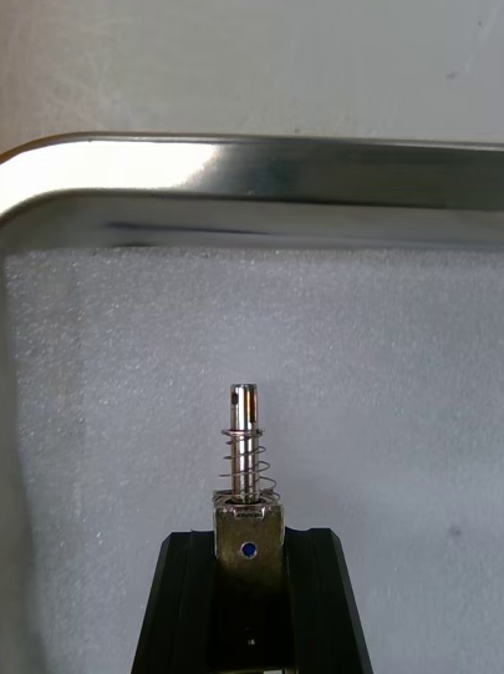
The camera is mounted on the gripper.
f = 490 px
What's the distance to the metal tray at column 278, row 168 from the camera position, in millimetres? Reply in plain English. The depth is 86 millimeters.
Estimate how far from the lens the point at column 64, row 0 is. Measure in millimetres. Reply in plain English. The point at column 64, row 0 sits about 112 millimeters away.
Pick the farther one: the point at column 417, row 24 or the point at column 37, row 163. Reply in plain English. The point at column 417, row 24 is further away.
When you look at this photo, can you tell me which of the two, the point at column 271, row 238 or the point at column 265, row 148, is positioned farther away from the camera that took it? Reply in plain English. That would be the point at column 271, row 238.
Estimate the distance from the camera to the point at column 115, row 415. Measure in millimetres. Reply in plain English. It's roughly 122 millimeters from the lens.
